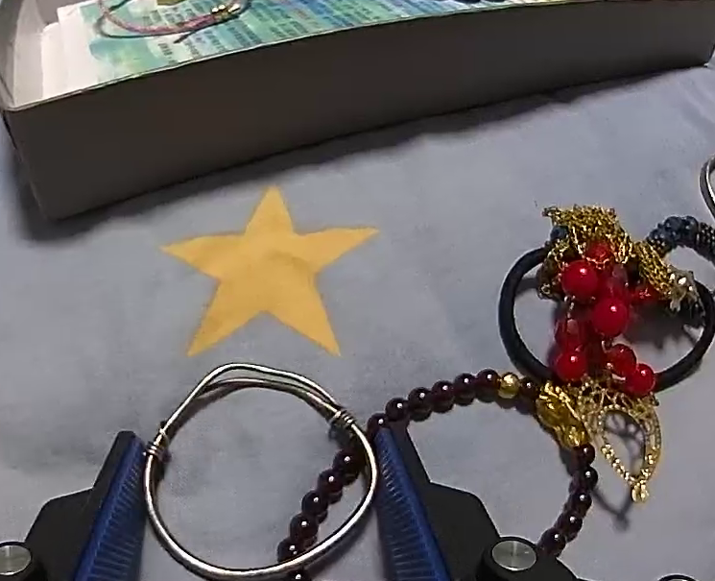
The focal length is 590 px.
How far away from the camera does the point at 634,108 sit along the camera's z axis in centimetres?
19.6

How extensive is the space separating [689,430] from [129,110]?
16.1 centimetres

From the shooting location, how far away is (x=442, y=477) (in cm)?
12.1

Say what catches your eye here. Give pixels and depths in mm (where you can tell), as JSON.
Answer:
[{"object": "grey tray", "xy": [361, 117], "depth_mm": 167}, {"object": "silver bangle", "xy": [260, 477]}, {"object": "thin cord bracelet", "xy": [174, 7]}, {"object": "dark purple bead bracelet", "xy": [441, 397]}]

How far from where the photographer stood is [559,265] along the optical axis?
0.473ft

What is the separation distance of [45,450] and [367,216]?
0.098 m

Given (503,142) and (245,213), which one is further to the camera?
(503,142)

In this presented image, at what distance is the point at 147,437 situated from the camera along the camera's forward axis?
0.114 metres

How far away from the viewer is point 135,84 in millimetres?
129

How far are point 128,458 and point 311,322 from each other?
5.2 cm

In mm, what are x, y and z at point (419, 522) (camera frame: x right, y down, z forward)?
(11, 36, 87)

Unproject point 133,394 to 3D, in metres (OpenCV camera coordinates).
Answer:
(-0.048, 0.022, 0.119)

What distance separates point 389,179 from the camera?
0.537 ft

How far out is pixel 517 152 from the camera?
17.6 centimetres

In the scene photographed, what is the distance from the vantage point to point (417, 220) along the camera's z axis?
6.13 inches

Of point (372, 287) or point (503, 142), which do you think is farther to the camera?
point (503, 142)

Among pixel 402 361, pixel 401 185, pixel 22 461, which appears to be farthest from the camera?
pixel 401 185

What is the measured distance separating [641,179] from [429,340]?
98mm
